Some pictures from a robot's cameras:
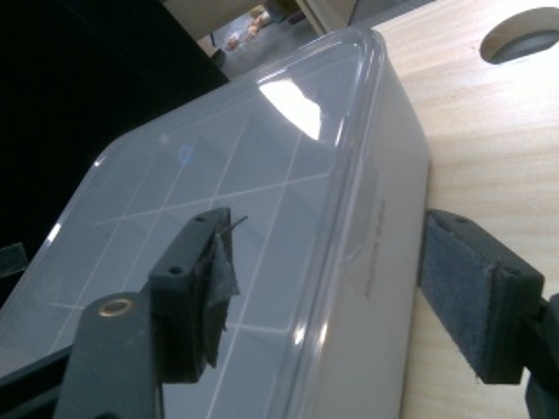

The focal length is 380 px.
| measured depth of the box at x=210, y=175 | 27.9 cm |
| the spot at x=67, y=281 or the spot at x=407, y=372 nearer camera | the spot at x=407, y=372 |
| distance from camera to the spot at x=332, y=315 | 12.2 cm |
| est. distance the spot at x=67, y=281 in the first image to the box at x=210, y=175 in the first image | 16.3 cm |
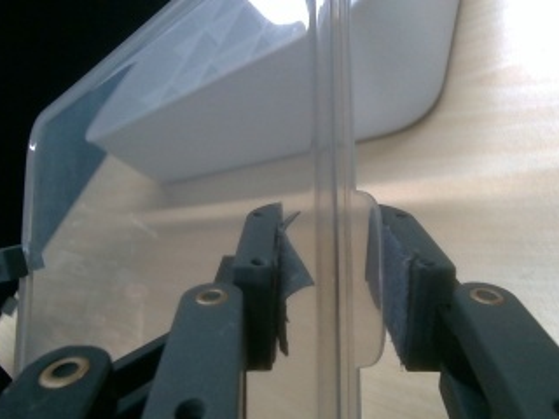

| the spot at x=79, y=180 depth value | 30.3 cm |
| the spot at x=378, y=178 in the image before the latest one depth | 15.9 cm |
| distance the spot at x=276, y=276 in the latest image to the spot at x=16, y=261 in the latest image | 30.6 cm |
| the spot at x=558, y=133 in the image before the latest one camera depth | 18.8 cm |
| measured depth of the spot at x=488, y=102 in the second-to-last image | 22.4 cm |
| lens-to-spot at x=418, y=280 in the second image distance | 7.0 cm |
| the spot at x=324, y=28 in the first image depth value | 139.7 cm |
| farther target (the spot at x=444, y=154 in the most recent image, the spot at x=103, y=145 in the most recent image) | the spot at x=103, y=145 in the most recent image |
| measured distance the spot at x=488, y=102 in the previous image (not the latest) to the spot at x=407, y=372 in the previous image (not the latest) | 16.3 cm |
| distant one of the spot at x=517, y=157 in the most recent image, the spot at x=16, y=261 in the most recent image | the spot at x=16, y=261 in the most recent image |
